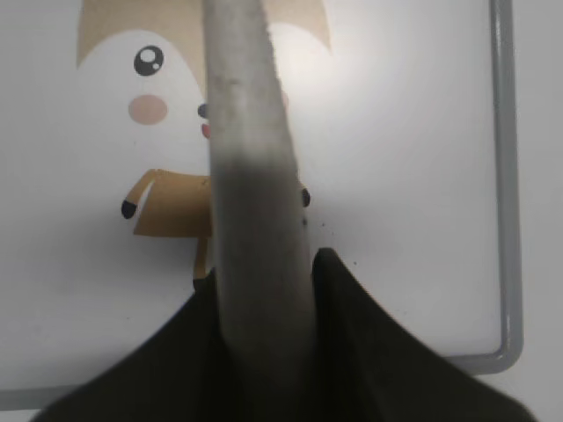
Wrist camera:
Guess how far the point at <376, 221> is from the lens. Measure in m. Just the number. 0.164
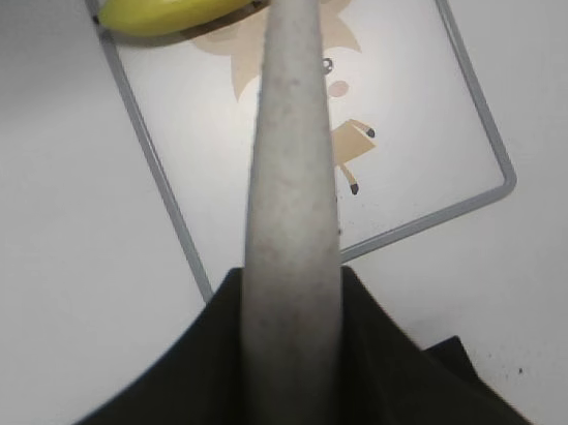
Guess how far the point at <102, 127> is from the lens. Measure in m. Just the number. 0.350
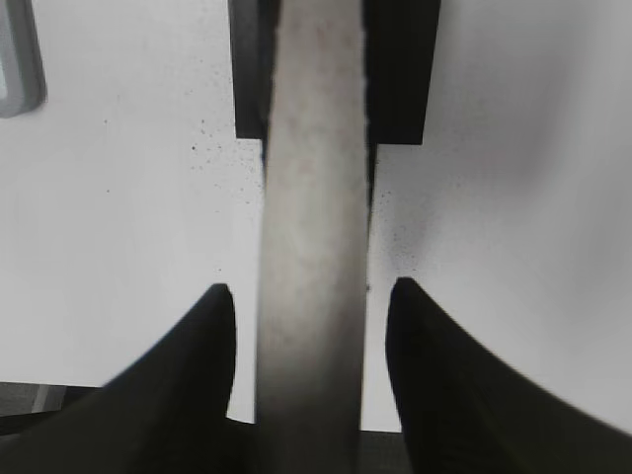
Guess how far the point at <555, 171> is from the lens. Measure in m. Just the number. 0.209
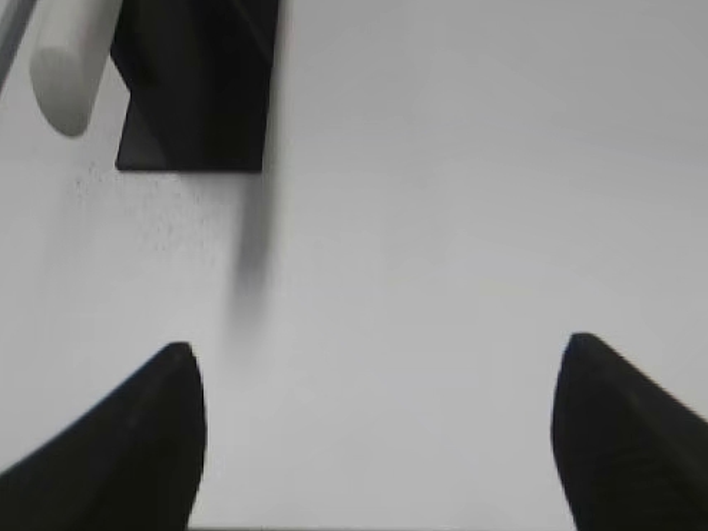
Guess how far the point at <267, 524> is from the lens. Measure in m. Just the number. 0.307
